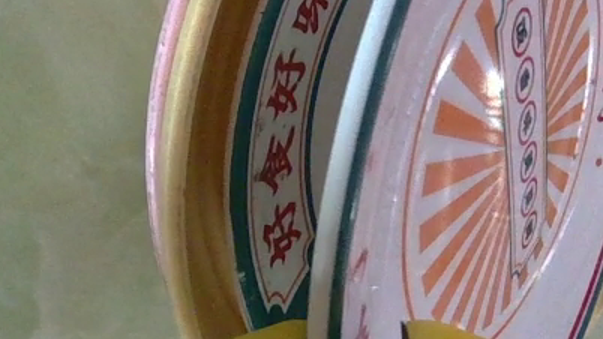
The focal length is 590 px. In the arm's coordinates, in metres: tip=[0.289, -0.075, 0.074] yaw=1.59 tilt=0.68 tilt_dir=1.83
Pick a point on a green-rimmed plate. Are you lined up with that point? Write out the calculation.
Green-rimmed plate: pixel (287, 114)
Where the gripper would land if lowered vertically: (275, 241)
Error right in the picture: about 0.005 m
Error up in the picture: about 0.025 m
Picture right, in the arm's axes = (cos(yaw), sin(yaw)) = (cos(1.59), sin(1.59)) = (-0.019, 1.000)
Picture up, in the arm's axes = (-sin(yaw), cos(yaw)) = (-1.000, -0.019)
Move = error right * picture right + error up * picture up = 0.005 * (-0.019, 1.000) + 0.025 * (-1.000, -0.019) = (-0.025, 0.005) m
Target = tip + move = (0.289, -0.075) + (-0.025, 0.005) = (0.264, -0.070) m
Distance to move = sqrt((-0.025)^2 + 0.005^2) = 0.025 m
Lined up (within 0.02 m)? 0.025 >= 0.02, so no
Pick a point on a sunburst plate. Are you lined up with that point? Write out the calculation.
Sunburst plate: pixel (519, 99)
Where the gripper would land if lowered vertically: (275, 241)
Error right in the picture: about 0.068 m
Error up in the picture: about 0.017 m
Picture right, in the arm's axes = (cos(yaw), sin(yaw)) = (cos(1.59), sin(1.59)) = (-0.019, 1.000)
Picture up, in the arm's axes = (-sin(yaw), cos(yaw)) = (-1.000, -0.019)
Move = error right * picture right + error up * picture up = 0.068 * (-0.019, 1.000) + 0.017 * (-1.000, -0.019) = (-0.018, 0.068) m
Target = tip + move = (0.289, -0.075) + (-0.018, 0.068) = (0.271, -0.007) m
Distance to move = sqrt((-0.018)^2 + 0.068^2) = 0.070 m
Lined up (within 0.02 m)? 0.070 >= 0.02, so no
